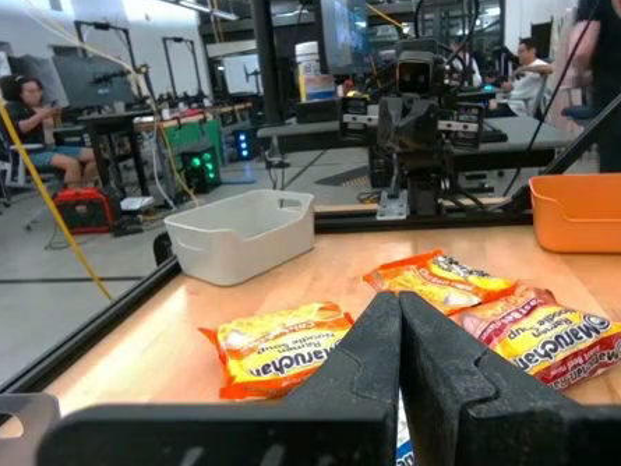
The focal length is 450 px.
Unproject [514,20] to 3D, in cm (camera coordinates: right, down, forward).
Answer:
(228.3, -238.8, 486.8)

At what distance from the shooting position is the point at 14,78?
4288 millimetres

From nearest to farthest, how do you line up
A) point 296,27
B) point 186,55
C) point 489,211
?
point 489,211 < point 296,27 < point 186,55

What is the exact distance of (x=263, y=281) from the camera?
610 millimetres

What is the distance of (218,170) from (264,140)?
4.017 meters

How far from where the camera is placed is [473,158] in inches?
40.40

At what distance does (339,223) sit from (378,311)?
0.670 m

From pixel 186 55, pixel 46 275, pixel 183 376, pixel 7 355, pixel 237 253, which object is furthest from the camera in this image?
pixel 186 55

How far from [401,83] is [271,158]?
0.670 metres

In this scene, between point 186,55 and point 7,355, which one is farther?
point 186,55

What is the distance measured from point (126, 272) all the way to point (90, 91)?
1.693 meters

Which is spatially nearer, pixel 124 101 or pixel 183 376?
pixel 183 376

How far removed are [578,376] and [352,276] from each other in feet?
1.012

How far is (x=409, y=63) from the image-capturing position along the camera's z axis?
21.89 inches

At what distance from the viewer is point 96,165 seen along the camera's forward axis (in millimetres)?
3921

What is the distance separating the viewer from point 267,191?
2.476 ft

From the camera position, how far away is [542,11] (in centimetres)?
491.9

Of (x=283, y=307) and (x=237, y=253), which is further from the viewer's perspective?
(x=237, y=253)

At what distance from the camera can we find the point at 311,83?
1.336m

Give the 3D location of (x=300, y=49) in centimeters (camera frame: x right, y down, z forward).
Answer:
(-2.5, -52.8, 132.0)

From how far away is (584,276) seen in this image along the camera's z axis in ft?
1.639

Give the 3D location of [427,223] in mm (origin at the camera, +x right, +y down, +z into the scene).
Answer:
(192, -15, 724)

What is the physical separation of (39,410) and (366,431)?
12.01 inches
